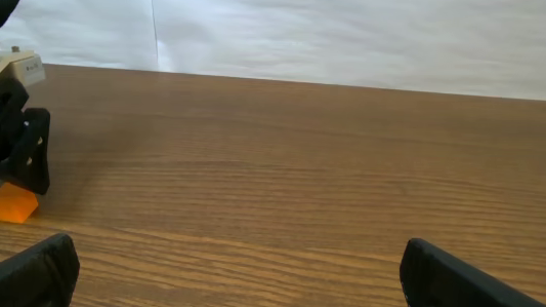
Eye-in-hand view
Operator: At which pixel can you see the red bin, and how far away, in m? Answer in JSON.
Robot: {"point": null, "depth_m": null}
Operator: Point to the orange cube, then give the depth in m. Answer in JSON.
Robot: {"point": [12, 202], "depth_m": 0.310}
